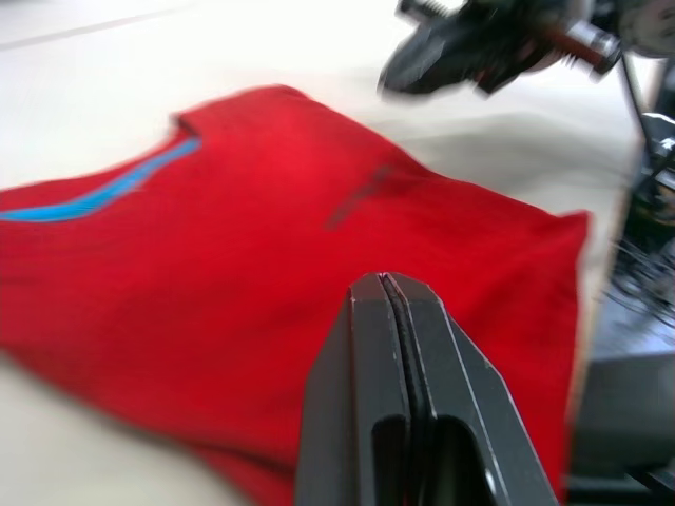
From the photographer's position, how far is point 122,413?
12.3 cm

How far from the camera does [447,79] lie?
0.214 meters

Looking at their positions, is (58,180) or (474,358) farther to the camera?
(58,180)

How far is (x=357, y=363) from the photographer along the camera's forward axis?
0.063m

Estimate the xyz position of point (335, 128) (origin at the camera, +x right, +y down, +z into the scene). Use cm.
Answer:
(-0.1, -7.5, 25.0)

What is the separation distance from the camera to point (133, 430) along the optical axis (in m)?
0.123

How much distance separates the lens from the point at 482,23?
204 mm

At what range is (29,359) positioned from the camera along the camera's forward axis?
5.19 inches

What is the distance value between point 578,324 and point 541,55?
0.141 m

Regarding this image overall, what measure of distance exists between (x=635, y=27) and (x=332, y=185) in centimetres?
18.8

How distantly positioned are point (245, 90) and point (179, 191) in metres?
0.119

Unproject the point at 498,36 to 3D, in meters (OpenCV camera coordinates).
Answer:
(0.080, -0.108, 0.206)

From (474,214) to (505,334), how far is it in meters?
0.070

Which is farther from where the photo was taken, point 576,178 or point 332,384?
point 576,178

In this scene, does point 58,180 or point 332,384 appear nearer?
point 332,384

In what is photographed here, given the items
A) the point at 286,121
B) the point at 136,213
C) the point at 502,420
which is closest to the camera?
the point at 502,420

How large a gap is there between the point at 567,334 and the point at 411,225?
80mm

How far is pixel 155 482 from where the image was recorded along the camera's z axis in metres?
0.114

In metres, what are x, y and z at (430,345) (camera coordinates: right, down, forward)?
(0.015, 0.015, 0.066)

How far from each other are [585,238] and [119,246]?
217 mm

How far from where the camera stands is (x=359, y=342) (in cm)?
6.6

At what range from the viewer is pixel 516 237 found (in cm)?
20.0

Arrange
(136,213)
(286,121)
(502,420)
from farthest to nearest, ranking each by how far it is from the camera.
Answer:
1. (286,121)
2. (136,213)
3. (502,420)
